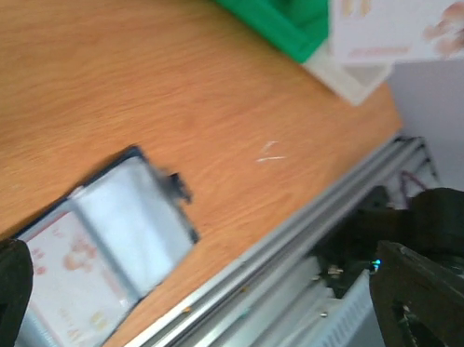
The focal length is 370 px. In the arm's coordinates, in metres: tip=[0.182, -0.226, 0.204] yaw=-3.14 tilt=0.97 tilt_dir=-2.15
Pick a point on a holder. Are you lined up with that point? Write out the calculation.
Holder: pixel (113, 238)
Where the gripper would land if lowered vertically: (19, 250)
Offset right in the image ≈ 0.061 m
Offset up in the image ≈ 0.010 m
Image right, in the arm's axes = (cos(yaw), sin(yaw)) = (cos(-3.14), sin(-3.14)) = (-1.000, -0.002)
Image up, in the arm's axes = (-sin(yaw), cos(yaw)) = (0.002, -1.000)
Move = offset right · image right + offset up · image up = 0.061 · (-1.000, -0.002) + 0.010 · (0.002, -1.000) = (-0.061, -0.010) m
Goal = tip + move = (0.182, -0.226) + (-0.061, -0.010) = (0.121, -0.236) m
Distance to move = √((-0.061)² + (-0.010)²) = 0.062 m
Lined up (within 0.02 m)? 0.062 ≥ 0.02, so no
